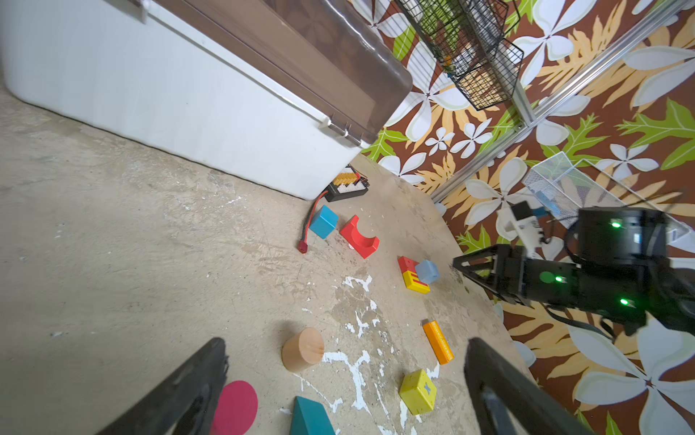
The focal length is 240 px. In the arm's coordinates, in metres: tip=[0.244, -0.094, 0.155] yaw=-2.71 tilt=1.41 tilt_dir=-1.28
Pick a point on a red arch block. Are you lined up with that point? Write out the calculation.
Red arch block: at (365, 245)
Going straight down, the gripper lands at: (221, 425)
Offset right in the image ≈ 0.151 m
Offset up in the image ≈ 0.242 m
Image right, in the arm's axes = (cos(yaw), sin(yaw)) = (cos(-2.71), sin(-2.71)) = (-0.908, -0.418)
Image up, in the arm's axes = (-sin(yaw), cos(yaw)) = (0.418, -0.908)
Move = offset right * image right + offset up * image up = 0.151 * (-0.908, -0.418) + 0.242 * (0.418, -0.908) = (-0.036, -0.283) m
New position = tip + move = (0.244, -0.094) + (-0.036, -0.283) = (0.208, -0.377) m
Length of the move = sqrt((-0.036)^2 + (-0.283)^2) = 0.285 m
Lined up (within 0.02 m)? 0.285 >= 0.02, so no
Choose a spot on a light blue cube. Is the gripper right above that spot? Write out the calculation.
Light blue cube: at (324, 222)
Going straight down, the gripper lands at: (221, 425)
Offset right in the image ≈ 0.063 m
Offset up in the image ≈ 0.225 m
Image right, in the arm's axes = (cos(yaw), sin(yaw)) = (cos(-2.71), sin(-2.71)) = (-0.908, -0.418)
Image up, in the arm's axes = (-sin(yaw), cos(yaw)) = (0.418, -0.908)
Move = offset right * image right + offset up * image up = 0.063 * (-0.908, -0.418) + 0.225 * (0.418, -0.908) = (0.037, -0.231) m
New position = tip + move = (0.244, -0.094) + (0.037, -0.231) = (0.281, -0.325) m
Length of the move = sqrt(0.037^2 + (-0.231)^2) = 0.234 m
Lined up (within 0.02 m)? 0.234 >= 0.02, so no
